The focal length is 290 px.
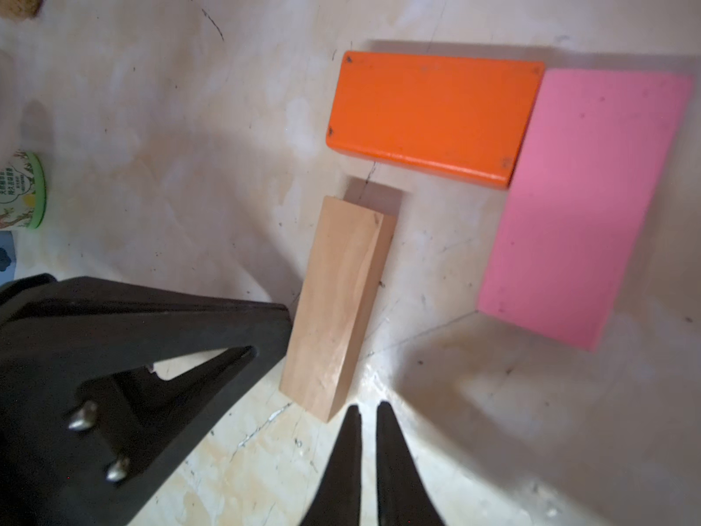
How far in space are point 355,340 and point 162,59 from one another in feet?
0.582

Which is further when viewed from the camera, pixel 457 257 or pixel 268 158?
pixel 268 158

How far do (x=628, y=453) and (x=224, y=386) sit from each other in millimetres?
127

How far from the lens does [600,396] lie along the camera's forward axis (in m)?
0.080

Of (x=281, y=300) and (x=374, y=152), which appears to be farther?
(x=281, y=300)

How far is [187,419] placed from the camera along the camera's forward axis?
10.8 centimetres

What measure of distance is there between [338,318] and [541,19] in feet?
0.341

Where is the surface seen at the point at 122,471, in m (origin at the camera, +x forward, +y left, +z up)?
(0.096, 0.071, -0.060)

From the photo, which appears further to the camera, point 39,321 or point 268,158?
point 268,158

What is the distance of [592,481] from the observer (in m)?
0.082

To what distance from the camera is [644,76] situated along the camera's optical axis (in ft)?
0.198

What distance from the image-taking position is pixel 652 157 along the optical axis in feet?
0.199

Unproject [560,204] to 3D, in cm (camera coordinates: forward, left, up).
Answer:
(6.9, -5.1, 1.3)

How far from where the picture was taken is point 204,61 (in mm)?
149

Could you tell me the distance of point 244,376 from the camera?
11.6 cm

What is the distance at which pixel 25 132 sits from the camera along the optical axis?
26.0 cm

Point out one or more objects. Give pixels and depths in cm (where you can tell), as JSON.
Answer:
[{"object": "tan block", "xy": [340, 300], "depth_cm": 10.3}, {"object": "green cylinder toy", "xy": [4, 191]}]

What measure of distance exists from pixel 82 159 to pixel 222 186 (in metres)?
0.146
